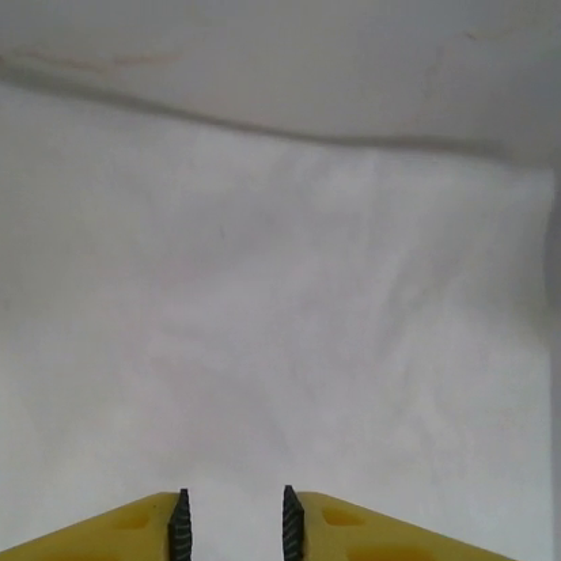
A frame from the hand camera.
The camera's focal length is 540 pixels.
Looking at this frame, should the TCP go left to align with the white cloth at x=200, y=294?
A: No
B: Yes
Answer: B
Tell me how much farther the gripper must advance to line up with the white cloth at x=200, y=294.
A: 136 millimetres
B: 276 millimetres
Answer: A
